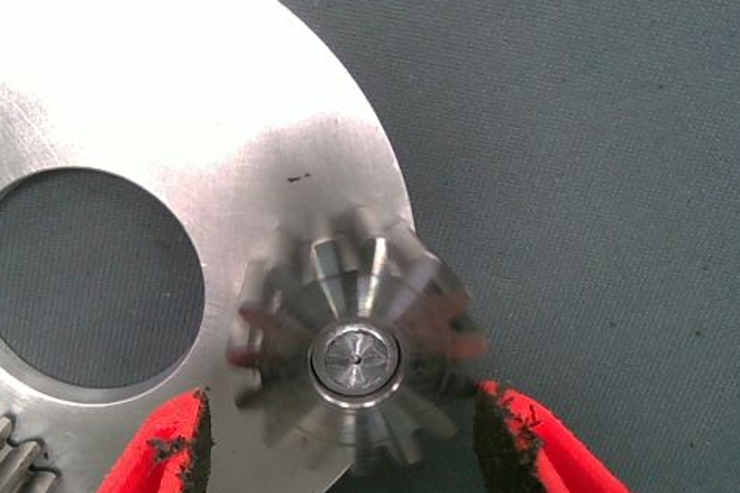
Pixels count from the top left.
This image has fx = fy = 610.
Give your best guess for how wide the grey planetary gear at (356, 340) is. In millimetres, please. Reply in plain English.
The real width of the grey planetary gear at (356, 340) is roughly 37 millimeters.
